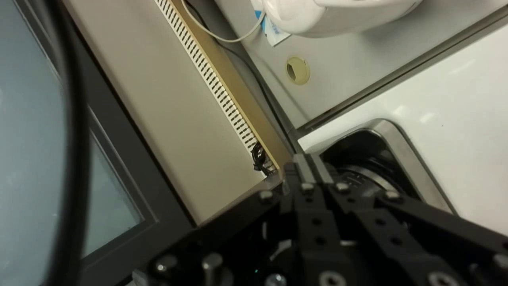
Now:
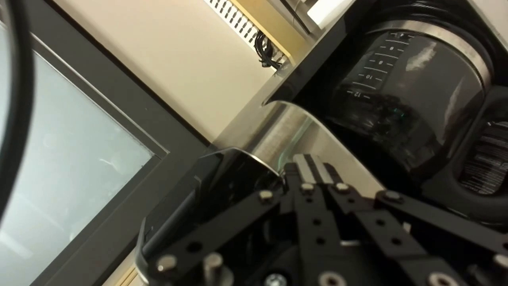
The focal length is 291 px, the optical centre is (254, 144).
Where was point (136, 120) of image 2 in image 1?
[140, 186]
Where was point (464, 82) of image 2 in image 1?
hidden
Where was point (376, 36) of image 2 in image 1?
[343, 173]
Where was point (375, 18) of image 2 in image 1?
[344, 161]
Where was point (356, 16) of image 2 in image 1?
[332, 156]
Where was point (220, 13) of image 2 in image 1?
[233, 121]
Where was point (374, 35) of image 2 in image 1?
[341, 171]
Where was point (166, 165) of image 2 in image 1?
[151, 233]
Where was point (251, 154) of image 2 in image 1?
hidden
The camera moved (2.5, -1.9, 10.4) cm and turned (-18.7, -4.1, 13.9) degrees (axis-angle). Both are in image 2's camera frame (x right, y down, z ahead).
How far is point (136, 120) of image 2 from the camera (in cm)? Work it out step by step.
Same point in image 1: (140, 186)
Lens distortion: small
Corrected for the turn = (140, 186) rotated by (18.7, 4.1, -13.9) degrees = (166, 114)
Shift in x = 166 - 136 = 30 px
Pixels from centre = 166 - 254 = -88 px
Depth = (focal length * move right - pixels from centre * move ahead) / shift = (291 * 2.5 - (-88) * 10.4) / 30 = (727.5 - (-915.2)) / 30 = 1642.7 / 30 = 54.8 cm
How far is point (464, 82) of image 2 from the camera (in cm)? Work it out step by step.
Same point in image 1: hidden, so can't triangulate
Depth by eye ~ 25.1 cm
